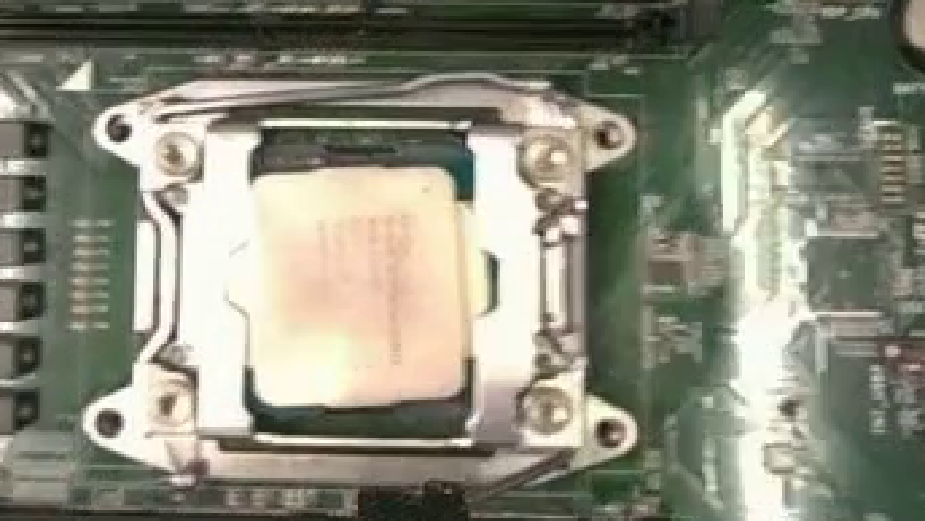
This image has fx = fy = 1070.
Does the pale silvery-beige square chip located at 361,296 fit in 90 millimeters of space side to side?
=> yes
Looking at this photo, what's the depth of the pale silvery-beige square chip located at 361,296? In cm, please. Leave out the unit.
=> 19.5
